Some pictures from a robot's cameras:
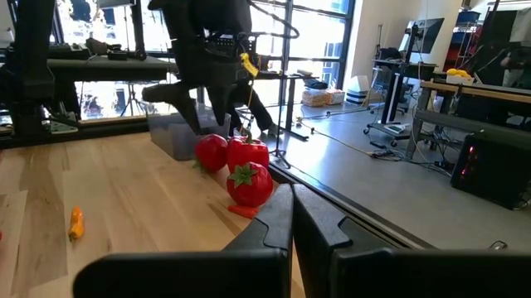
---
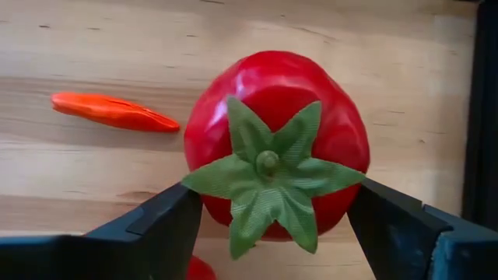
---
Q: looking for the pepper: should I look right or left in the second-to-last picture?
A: Left
